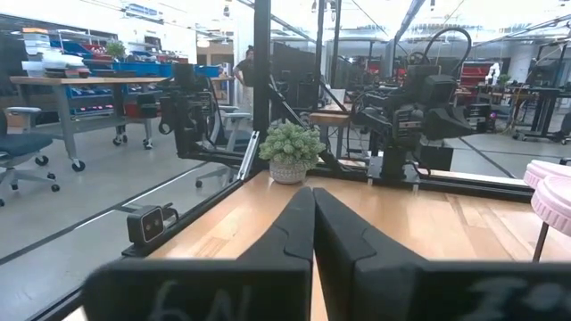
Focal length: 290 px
is pixel column 321, row 262 more distant from the lens than pixel column 46, row 194
Write 1 for yes and 0 for no.
Answer:
0
Could you work out the distance between pixel column 382, row 14 and pixel column 46, row 194? Use a full sentence.
Answer:
The direct distance between pixel column 382, row 14 and pixel column 46, row 194 works out to 4.49 meters.
Please estimate how far pixel column 514, row 102 lies from pixel column 472, row 168. Use a full sentence.
Answer:
The distance from pixel column 514, row 102 to pixel column 472, row 168 is 2.51 meters.
Range to pixel column 188, row 98? Use a full sentence.
Answer:
The distance between the lens and pixel column 188, row 98 is 0.76 meters.
I want the one farther from the camera, pixel column 382, row 14 or pixel column 235, row 159. Use a full sentence.
Answer:
Checking pixel column 382, row 14 against pixel column 235, row 159, the farther from the camera turns out to be pixel column 382, row 14.
If I'm looking through this camera, how far away is pixel column 472, row 168? Use a full sentence.
Answer:
From where the picture was taken, pixel column 472, row 168 is about 3.50 meters away.
